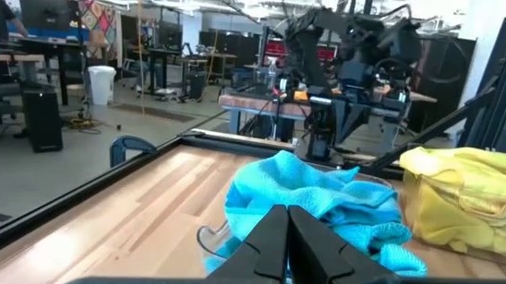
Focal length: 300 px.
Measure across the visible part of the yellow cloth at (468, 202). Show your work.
Actual span: about 15.7 cm
Edges: (468, 147), (468, 248)
Span in the image = 248 - 147 = 101 px
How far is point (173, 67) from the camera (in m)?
5.045
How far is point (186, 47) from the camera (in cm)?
480.1
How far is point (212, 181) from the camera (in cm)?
60.0
